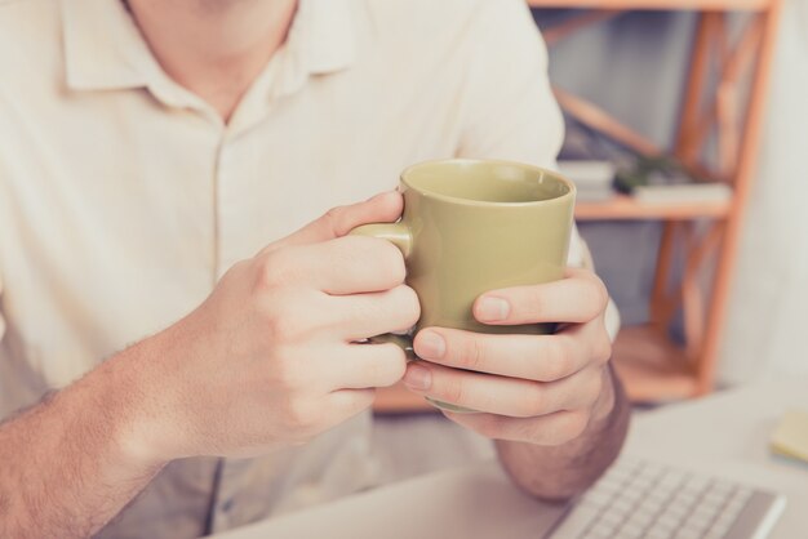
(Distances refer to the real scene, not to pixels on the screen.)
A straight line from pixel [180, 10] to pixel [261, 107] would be 0.086 m long.
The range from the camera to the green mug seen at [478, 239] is 0.617 m.
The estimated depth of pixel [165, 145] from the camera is 0.905 m.
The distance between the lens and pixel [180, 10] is 0.875 m.
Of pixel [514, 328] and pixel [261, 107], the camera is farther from pixel [261, 107].
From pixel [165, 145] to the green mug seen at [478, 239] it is 0.352 m.
